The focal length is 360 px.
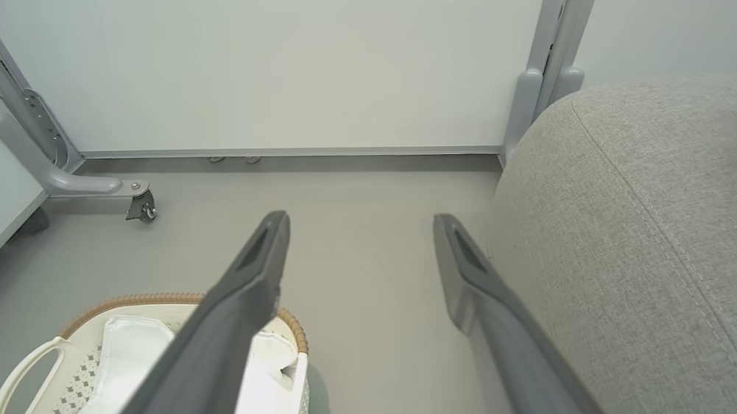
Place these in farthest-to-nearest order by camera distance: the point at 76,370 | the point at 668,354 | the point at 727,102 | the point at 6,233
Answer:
the point at 6,233, the point at 76,370, the point at 727,102, the point at 668,354

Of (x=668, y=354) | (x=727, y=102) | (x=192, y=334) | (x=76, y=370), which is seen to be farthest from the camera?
(x=76, y=370)

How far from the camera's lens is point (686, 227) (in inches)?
9.12

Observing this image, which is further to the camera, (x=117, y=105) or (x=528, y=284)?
(x=117, y=105)

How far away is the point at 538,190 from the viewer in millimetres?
352

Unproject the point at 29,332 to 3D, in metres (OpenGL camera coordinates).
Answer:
(-0.553, -0.206, -0.548)

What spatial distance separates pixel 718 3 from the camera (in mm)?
523

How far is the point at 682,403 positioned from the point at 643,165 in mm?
159

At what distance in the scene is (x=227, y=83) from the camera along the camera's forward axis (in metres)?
0.64

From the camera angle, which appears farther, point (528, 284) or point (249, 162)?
point (249, 162)

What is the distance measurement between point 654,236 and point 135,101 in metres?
0.80

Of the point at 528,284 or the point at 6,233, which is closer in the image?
the point at 528,284

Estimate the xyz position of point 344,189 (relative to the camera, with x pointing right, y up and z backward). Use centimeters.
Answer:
(-5.1, 3.7, -75.4)

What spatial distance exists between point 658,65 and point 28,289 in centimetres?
115.2

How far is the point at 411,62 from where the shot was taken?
60.5cm

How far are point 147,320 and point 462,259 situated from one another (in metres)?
0.47

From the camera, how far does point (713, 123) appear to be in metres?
0.28

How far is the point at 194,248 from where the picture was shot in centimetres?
65.9

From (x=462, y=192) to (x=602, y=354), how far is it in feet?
1.66

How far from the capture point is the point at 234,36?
579mm

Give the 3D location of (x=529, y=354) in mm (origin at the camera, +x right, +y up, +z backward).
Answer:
(29, -26, -67)

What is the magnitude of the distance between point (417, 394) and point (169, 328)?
0.32 metres

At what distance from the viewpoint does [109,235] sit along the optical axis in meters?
0.69
